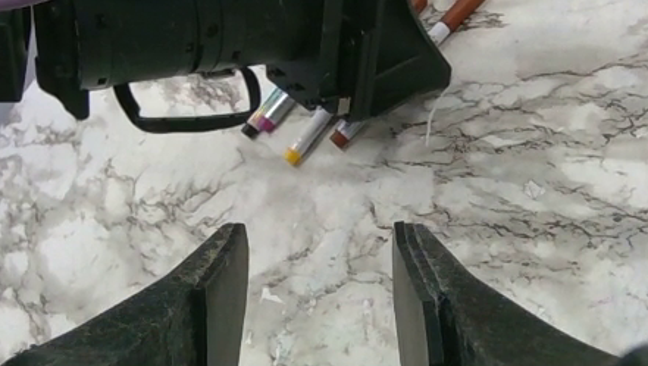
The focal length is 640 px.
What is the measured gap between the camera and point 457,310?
0.09 meters

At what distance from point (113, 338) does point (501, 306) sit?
5.4 cm

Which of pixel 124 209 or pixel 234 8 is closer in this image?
pixel 234 8

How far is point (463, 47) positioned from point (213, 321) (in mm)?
309

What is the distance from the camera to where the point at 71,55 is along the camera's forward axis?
247mm

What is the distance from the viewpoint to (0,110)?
0.74 metres

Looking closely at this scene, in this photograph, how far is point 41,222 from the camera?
0.55m

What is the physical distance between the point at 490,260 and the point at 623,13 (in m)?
0.15

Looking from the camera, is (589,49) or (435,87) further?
(435,87)

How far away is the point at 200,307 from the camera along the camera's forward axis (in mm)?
98

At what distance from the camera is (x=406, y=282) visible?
0.12m

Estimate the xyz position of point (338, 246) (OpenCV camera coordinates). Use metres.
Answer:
(0.009, 0.035, 0.356)

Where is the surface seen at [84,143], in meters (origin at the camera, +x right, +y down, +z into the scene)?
(-0.215, -0.036, 0.581)

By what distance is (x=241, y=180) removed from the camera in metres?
0.43

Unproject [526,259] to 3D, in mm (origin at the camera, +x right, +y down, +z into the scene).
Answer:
(93, 35, 290)

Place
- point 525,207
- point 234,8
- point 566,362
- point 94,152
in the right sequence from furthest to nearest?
point 94,152 → point 525,207 → point 234,8 → point 566,362

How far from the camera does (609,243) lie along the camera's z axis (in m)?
0.27

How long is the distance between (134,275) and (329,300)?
16.7cm

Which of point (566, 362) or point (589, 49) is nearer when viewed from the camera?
point (566, 362)

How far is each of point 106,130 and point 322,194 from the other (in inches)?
10.77

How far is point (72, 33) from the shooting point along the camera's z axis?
241mm

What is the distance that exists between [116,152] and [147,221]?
102mm

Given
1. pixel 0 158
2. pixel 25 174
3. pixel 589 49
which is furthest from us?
pixel 0 158
